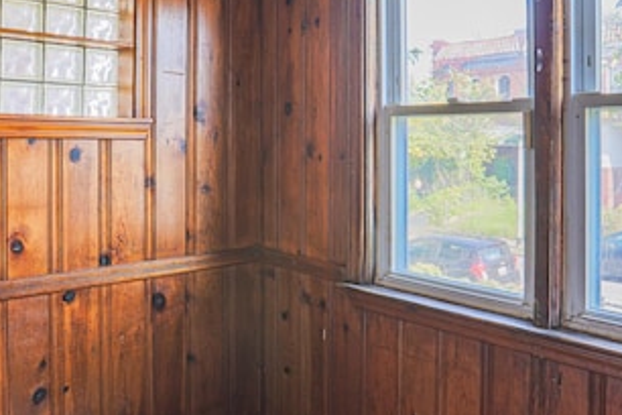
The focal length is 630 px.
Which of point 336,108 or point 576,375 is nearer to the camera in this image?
point 576,375

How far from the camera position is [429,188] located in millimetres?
2334

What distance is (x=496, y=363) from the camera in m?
2.04

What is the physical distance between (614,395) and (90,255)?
1962 mm

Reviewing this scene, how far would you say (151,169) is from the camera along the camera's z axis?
2.73m

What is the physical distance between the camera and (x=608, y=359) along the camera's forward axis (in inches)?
67.5

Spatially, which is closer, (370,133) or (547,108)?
(547,108)

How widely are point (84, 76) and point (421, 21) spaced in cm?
135

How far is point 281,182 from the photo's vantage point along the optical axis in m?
2.95

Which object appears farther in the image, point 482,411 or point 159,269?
point 159,269

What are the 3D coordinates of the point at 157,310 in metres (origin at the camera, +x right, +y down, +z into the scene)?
(-0.66, 0.44, 2.80)

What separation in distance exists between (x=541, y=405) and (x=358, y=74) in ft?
4.50

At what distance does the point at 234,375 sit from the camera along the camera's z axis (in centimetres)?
306

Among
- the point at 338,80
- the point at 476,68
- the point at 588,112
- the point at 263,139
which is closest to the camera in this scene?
the point at 588,112

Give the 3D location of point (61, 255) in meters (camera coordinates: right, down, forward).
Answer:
(-0.96, 0.18, 2.52)

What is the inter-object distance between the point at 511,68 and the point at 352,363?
4.36 feet

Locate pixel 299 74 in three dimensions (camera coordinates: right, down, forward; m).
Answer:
(-0.04, -0.60, 2.79)

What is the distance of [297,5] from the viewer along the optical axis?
2.78 m

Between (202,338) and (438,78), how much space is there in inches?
62.6

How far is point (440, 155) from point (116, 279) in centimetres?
141

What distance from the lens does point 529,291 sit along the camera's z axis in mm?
1988

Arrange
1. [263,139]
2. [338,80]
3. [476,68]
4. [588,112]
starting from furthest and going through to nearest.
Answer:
1. [263,139]
2. [338,80]
3. [476,68]
4. [588,112]

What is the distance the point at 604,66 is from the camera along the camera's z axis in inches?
70.0
